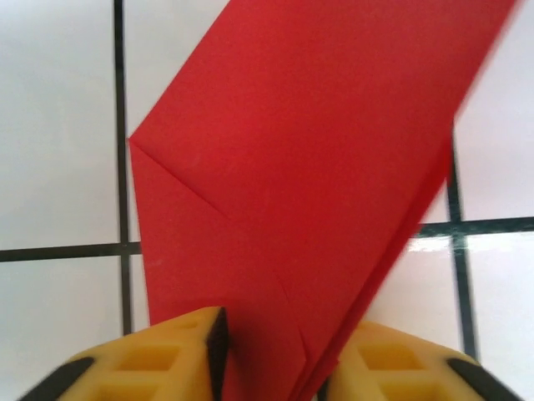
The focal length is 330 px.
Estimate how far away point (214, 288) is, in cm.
9.7
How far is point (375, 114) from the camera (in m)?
0.093
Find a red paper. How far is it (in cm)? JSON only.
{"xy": [303, 121], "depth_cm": 9.7}
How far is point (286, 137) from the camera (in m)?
0.097
